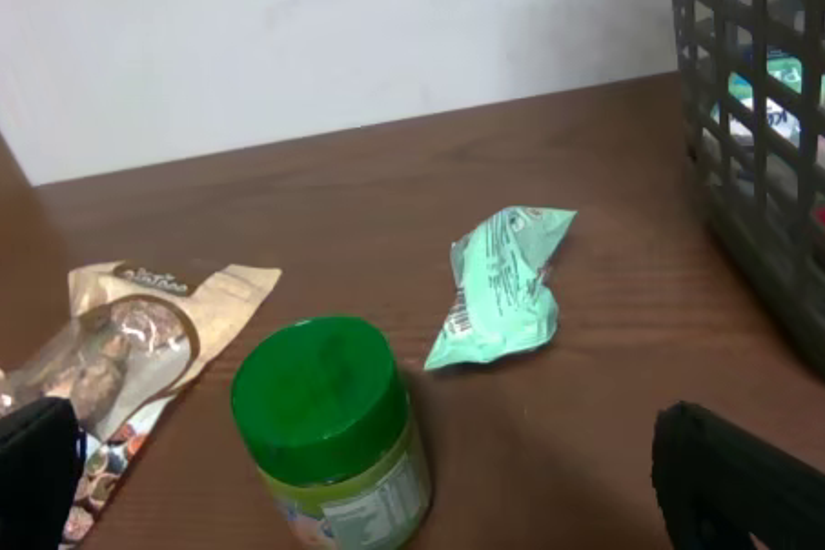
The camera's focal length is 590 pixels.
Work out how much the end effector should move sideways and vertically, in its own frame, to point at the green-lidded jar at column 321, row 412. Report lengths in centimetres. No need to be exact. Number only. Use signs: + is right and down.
(-1, 8)
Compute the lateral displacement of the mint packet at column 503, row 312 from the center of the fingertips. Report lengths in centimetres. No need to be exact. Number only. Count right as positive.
7
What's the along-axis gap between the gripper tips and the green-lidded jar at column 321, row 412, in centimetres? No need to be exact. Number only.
9
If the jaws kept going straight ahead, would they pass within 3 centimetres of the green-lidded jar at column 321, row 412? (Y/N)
N.
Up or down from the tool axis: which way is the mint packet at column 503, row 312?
down
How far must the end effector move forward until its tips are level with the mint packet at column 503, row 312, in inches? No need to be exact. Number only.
7
